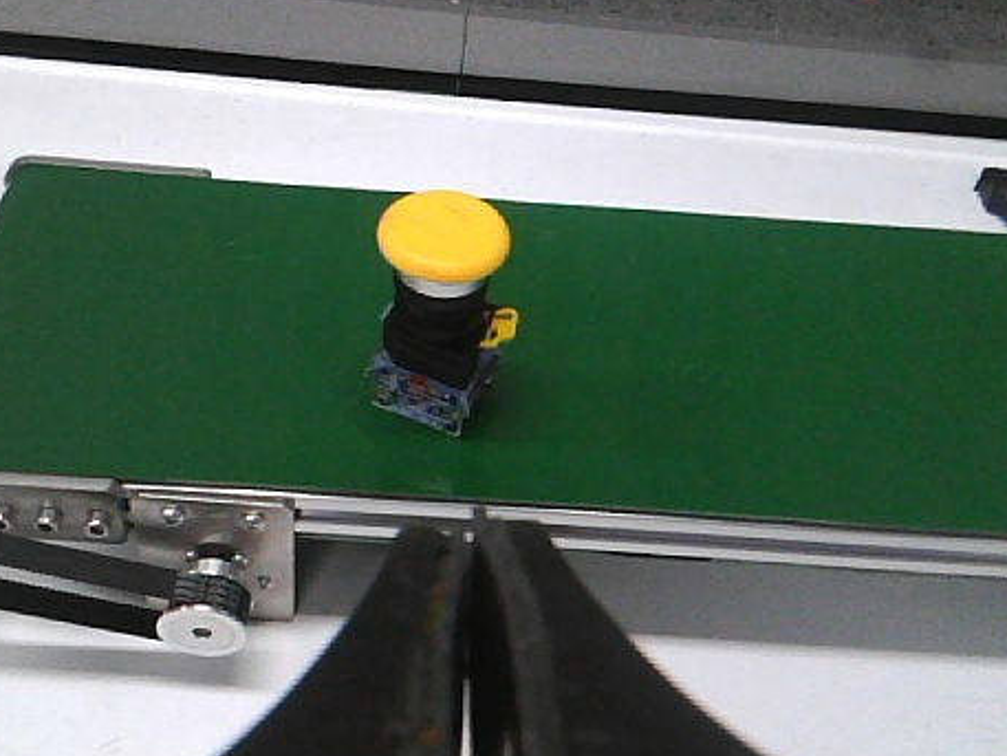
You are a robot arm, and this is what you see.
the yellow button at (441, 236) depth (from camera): 30.7 centimetres.
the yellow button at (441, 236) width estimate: 3.7 centimetres.
